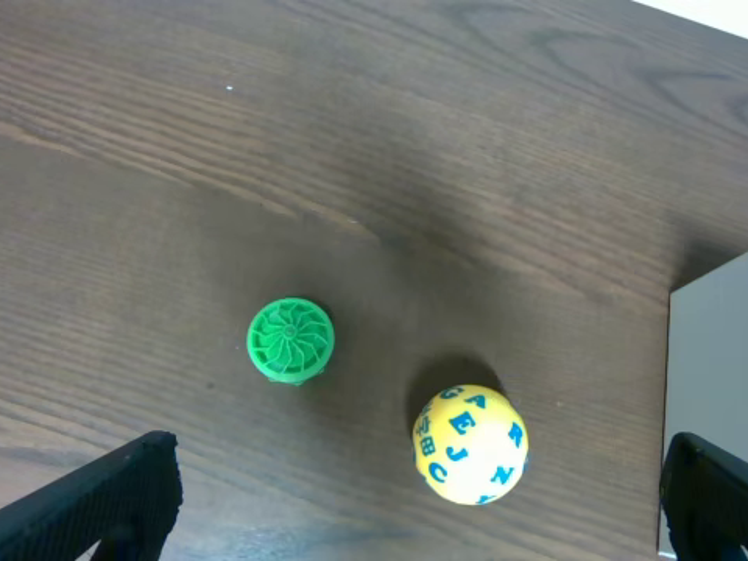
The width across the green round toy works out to 5.1 centimeters.
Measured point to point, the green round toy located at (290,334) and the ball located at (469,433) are 12.1 centimeters apart.
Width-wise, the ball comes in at 6.2 centimeters.
